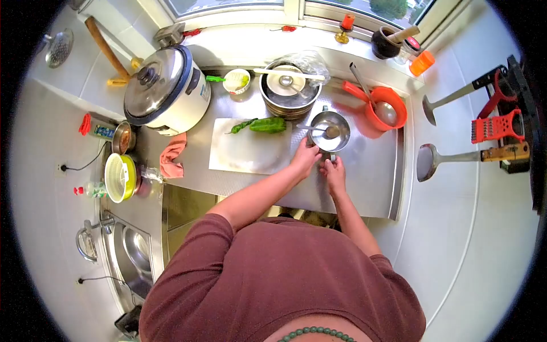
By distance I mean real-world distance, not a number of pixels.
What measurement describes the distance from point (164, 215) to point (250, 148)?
20.21 inches

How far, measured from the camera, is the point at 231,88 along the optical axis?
0.613 metres

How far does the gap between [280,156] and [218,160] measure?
0.741ft

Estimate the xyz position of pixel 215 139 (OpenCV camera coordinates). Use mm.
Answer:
(-232, -114, 620)

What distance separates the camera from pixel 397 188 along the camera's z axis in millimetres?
574

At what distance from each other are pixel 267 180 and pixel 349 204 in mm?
233

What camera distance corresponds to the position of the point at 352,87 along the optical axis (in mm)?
523

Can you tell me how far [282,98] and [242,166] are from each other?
272 mm

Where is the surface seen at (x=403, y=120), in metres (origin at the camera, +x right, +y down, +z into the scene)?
(0.473, -0.187, 0.516)

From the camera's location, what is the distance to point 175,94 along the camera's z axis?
0.405 meters

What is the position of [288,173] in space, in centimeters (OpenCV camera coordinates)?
(2.6, 0.7, 42.8)

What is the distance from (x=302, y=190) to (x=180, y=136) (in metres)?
0.572

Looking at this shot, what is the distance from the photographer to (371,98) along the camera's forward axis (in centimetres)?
52.7

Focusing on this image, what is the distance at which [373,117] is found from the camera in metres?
0.614

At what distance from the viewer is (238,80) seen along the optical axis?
602 mm

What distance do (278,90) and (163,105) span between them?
1.239 ft

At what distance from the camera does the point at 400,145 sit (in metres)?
0.575

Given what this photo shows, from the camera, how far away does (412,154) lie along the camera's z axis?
52.3 centimetres
